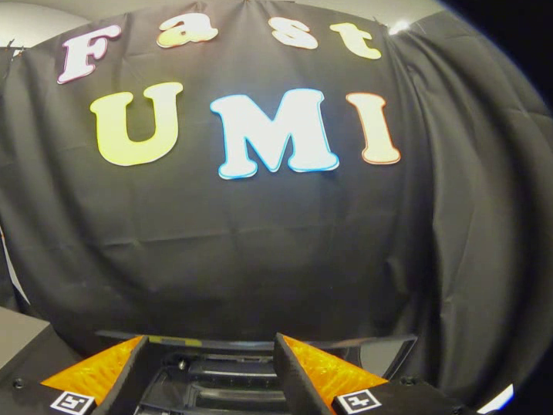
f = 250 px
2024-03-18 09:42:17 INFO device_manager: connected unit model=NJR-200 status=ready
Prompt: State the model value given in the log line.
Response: NJR-200

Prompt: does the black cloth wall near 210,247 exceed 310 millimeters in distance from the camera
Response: Yes

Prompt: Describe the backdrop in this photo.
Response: The backdrop is a large, slightly wrinkled black cloth hanging like a curtain.

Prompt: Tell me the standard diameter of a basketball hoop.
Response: A standard basketball hoop is 18 inches, or about 46 centimetres, in diameter.

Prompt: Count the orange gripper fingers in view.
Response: Two orange fingers

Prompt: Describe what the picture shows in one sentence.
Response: A wide-angle view shows colourful cut-out letters on a black cloth backdrop, with the orange and black fingers of a gripper at the bottom.

